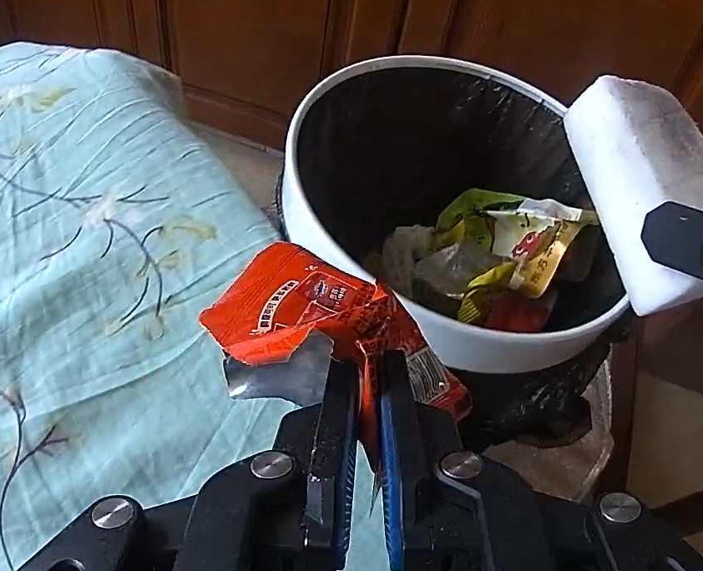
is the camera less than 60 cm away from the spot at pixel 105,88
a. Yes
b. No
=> a
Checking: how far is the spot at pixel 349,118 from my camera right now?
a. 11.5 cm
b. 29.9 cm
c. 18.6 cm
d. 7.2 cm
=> b
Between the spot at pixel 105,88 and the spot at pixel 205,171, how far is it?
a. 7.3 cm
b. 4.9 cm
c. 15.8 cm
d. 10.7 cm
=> d
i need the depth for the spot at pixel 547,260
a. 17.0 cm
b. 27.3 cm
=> b
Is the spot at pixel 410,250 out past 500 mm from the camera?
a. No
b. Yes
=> a
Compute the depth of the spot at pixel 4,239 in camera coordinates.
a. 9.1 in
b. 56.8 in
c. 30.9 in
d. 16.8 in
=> a
